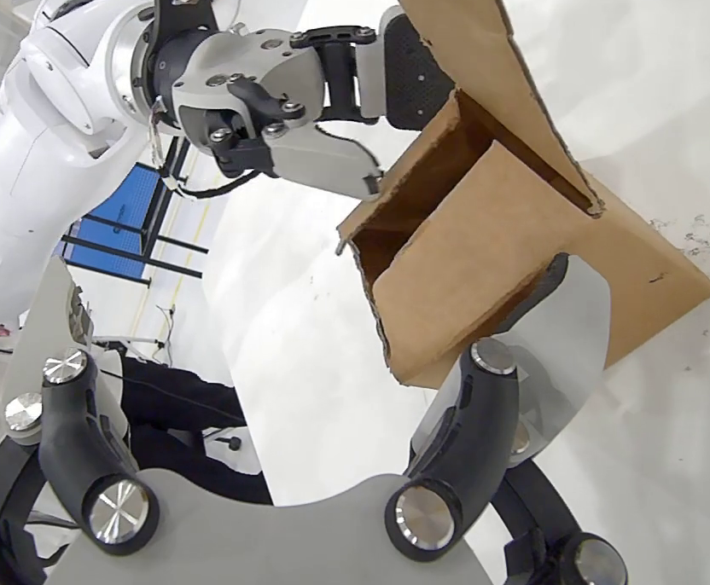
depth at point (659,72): 18 cm
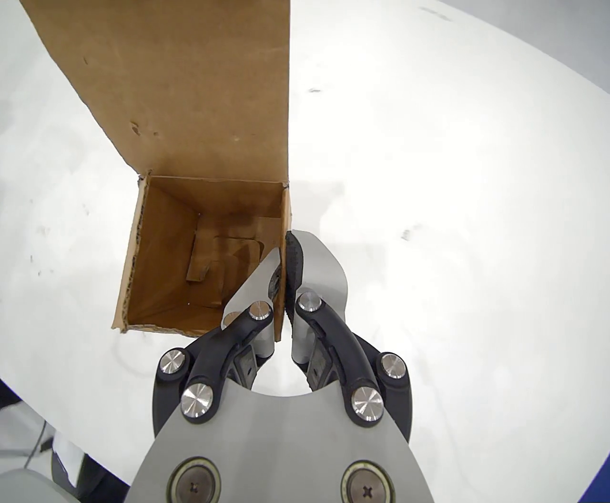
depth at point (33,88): 25 cm
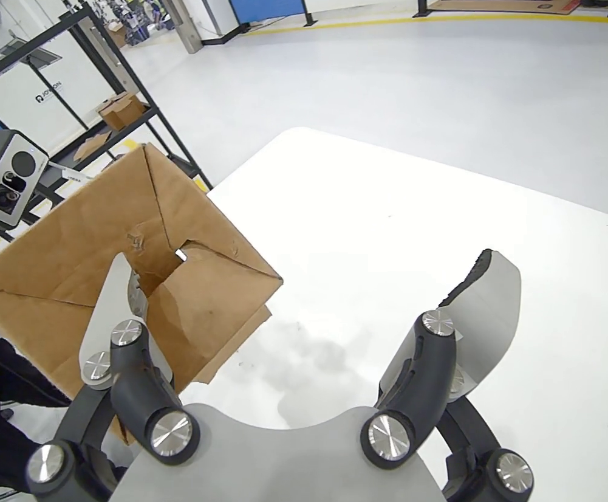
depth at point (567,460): 25 cm
